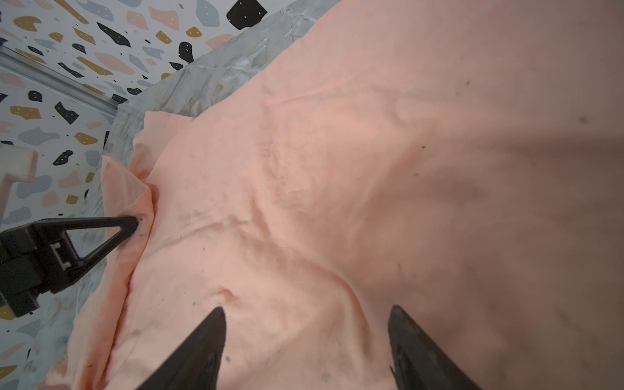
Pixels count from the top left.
How far must the jaws travel forward to reach the level of the cloth @ (406, 171)?
1) 5 centimetres
2) 8 centimetres
3) 3 centimetres
-> 1) 5 centimetres
Measure the sideways offset of the cloth @ (406, 171) from the jaws.
1) left by 6 centimetres
2) right by 6 centimetres
-> 2) right by 6 centimetres
